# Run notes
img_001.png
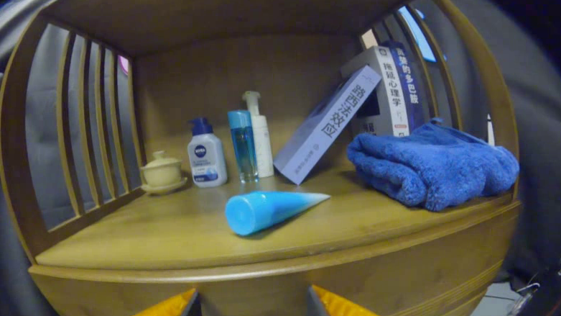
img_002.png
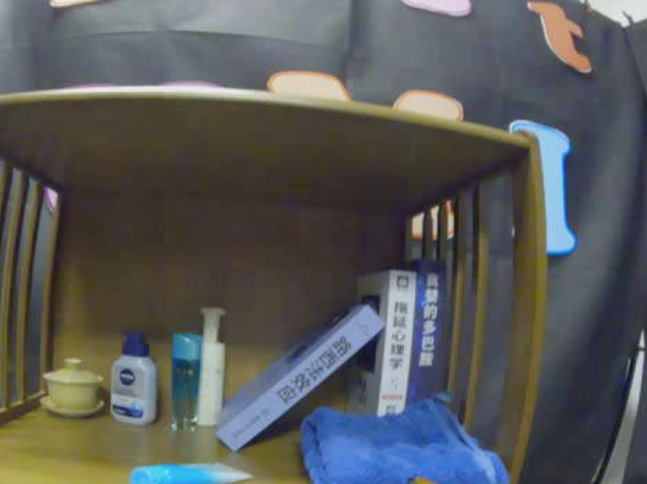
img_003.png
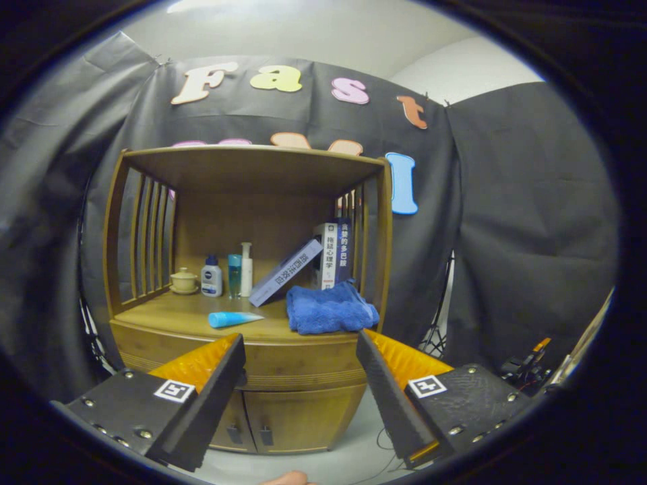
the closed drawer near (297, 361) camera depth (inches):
14
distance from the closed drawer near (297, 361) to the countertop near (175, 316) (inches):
11
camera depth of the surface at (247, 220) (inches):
27
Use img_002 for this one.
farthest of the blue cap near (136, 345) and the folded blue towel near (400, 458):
blue cap
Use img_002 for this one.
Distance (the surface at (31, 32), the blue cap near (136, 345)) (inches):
28
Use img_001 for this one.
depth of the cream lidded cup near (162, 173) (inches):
15
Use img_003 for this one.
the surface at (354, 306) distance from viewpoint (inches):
16
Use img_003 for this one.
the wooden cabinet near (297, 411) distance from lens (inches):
15
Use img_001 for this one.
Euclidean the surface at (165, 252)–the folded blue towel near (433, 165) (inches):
9
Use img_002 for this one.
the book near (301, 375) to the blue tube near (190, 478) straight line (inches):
8
